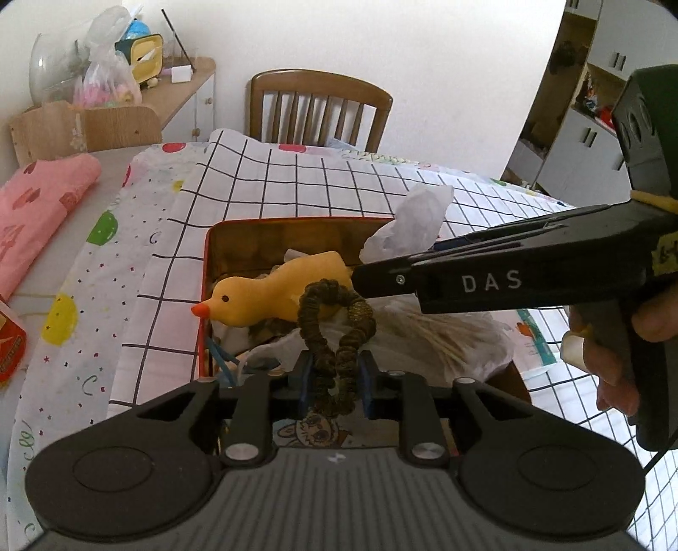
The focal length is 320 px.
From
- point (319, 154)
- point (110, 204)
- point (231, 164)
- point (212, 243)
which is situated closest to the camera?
point (212, 243)

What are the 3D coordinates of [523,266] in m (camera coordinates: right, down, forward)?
(0.056, -0.005, 0.083)

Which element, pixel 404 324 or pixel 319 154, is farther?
pixel 319 154

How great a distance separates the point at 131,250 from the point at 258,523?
0.980 feet

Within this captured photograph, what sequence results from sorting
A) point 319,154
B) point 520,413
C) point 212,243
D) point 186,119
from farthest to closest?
point 186,119, point 319,154, point 212,243, point 520,413

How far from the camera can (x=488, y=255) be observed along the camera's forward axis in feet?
0.30

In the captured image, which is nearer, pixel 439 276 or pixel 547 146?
pixel 439 276

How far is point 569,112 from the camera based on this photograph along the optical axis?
1.78 meters

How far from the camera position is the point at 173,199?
32.1 cm

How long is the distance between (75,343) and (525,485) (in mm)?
282

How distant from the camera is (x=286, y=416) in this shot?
9.2 centimetres

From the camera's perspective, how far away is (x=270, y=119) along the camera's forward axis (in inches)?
37.83

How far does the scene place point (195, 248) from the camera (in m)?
0.28

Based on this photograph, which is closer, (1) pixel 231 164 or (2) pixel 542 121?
(1) pixel 231 164

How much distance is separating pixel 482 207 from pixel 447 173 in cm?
10.1

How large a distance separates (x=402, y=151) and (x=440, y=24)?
0.55 meters

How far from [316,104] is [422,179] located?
0.69m

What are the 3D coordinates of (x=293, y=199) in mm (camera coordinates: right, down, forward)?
(-48, -96, 357)

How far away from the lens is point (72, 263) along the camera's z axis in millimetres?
234

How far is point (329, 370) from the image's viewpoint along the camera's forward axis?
0.14 metres

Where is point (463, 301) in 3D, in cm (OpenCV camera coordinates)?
(4.3, 0.6, 10.0)

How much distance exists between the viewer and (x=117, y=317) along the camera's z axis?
213mm

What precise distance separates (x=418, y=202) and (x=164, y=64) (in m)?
0.91
